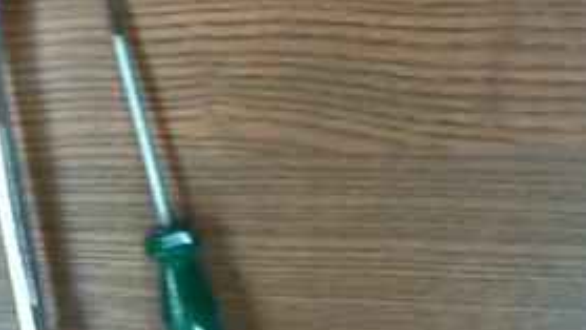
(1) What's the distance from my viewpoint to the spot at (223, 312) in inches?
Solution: 8 inches
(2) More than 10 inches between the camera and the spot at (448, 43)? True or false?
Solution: False
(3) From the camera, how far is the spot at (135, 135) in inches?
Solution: 7 inches
